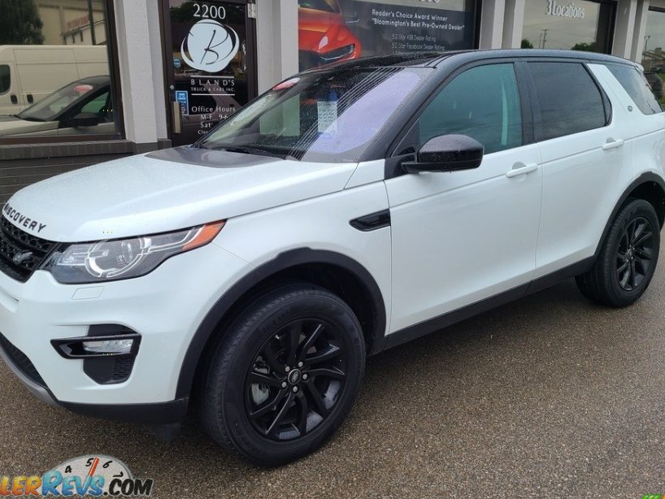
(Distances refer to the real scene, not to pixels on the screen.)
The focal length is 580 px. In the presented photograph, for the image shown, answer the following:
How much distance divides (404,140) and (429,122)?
23 cm

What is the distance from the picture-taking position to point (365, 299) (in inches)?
106

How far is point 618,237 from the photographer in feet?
12.9

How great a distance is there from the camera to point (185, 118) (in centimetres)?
644

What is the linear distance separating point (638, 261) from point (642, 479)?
7.30 feet

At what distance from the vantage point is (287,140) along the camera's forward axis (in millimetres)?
2969

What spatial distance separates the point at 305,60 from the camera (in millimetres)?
7478

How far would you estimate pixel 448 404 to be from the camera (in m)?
3.04

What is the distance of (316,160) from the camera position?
2653mm

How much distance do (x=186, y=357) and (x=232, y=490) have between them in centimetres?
68

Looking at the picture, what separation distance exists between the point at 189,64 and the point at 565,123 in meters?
4.34

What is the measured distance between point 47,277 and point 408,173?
158 cm

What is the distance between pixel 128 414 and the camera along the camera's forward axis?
2.16 meters

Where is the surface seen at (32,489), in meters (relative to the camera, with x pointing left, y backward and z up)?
(1.26, -2.45, -1.01)

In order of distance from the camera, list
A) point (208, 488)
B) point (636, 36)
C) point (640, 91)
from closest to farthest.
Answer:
point (208, 488) < point (640, 91) < point (636, 36)

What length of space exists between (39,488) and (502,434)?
6.83ft

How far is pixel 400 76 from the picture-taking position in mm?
2975

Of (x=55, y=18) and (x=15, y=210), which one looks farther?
(x=55, y=18)

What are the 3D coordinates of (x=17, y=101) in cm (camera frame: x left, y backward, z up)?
(303, -551, 143)

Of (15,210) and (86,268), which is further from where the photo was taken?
(15,210)

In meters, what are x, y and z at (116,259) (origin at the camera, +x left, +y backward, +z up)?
(0.78, -2.08, -0.04)

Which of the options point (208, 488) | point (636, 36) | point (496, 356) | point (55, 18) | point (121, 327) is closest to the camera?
point (121, 327)

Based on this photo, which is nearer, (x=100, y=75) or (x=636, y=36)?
(x=100, y=75)
